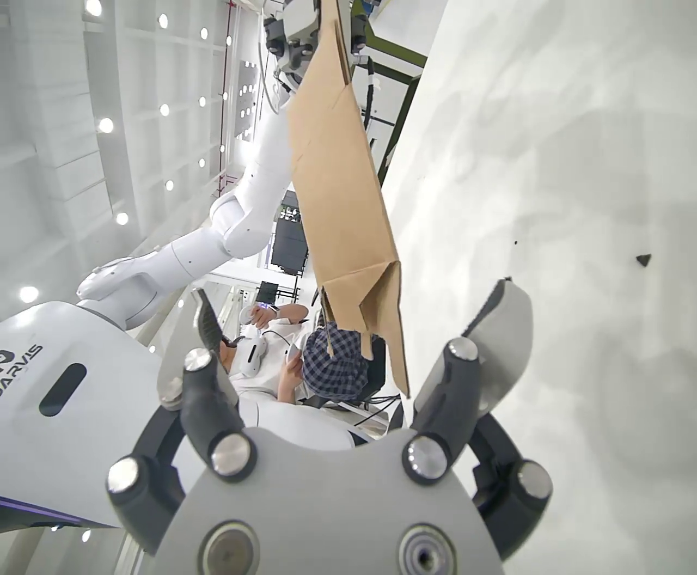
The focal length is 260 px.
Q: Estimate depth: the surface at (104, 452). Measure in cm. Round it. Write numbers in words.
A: Twenty-nine centimetres.
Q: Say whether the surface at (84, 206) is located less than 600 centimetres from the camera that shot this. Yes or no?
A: Yes.
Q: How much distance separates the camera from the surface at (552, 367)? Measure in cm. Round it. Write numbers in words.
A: Eighteen centimetres.
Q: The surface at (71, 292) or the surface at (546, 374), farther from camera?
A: The surface at (71, 292).
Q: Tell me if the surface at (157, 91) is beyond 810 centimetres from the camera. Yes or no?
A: No.
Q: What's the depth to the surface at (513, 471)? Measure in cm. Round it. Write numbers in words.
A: Seven centimetres.
